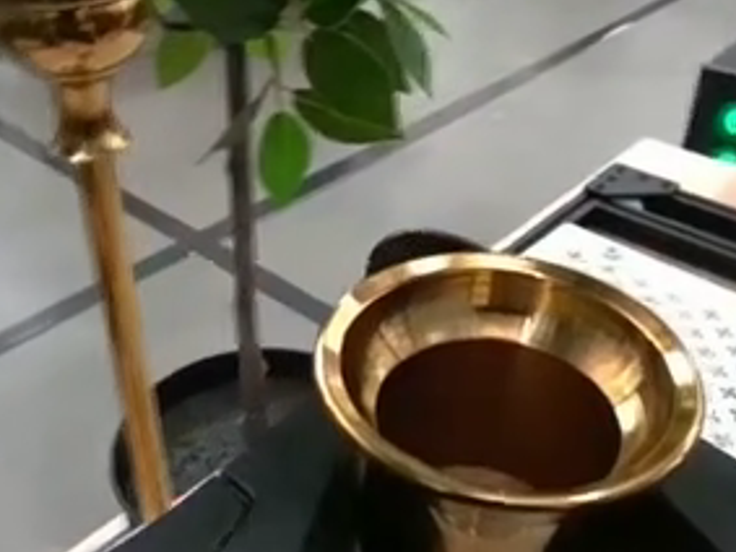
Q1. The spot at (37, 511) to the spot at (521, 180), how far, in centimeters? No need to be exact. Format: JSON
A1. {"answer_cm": 172}

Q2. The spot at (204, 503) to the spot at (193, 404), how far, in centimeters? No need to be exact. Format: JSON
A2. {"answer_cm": 35}

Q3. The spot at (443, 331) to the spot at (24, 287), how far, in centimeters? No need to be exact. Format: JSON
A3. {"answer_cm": 243}

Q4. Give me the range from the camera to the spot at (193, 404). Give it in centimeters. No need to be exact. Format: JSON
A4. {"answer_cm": 41}

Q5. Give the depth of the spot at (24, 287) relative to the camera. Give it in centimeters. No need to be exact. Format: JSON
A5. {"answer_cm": 233}

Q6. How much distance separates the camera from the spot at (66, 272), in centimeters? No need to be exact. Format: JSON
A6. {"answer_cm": 240}

